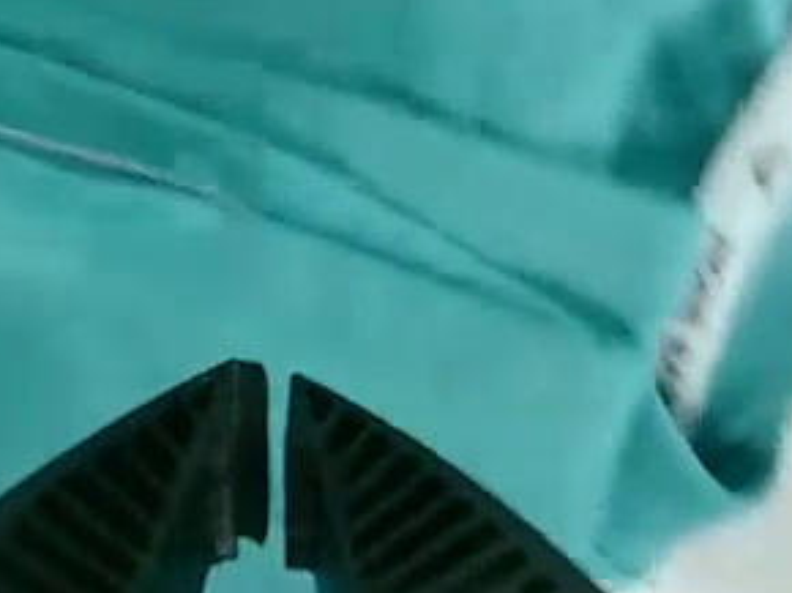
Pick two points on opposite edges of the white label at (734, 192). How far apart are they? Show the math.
Actual size ≈ 1.2 cm
Endpoints: (702, 176), (788, 219)
Size in the image = sqrt((788 - 702)^2 + (219 - 176)^2) = 96 px
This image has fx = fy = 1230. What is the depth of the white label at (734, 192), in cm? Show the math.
Depth = focal length * actual size / size in the image = 1230 * 1.2 / 96 = 15.4 cm
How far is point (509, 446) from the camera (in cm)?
15.3
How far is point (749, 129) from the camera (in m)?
0.152
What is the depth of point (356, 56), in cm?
15.6
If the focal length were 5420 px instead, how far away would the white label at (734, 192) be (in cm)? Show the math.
Depth = focal length * actual size / size in the image = 5420 * 1.2 / 96 = 67.8 cm
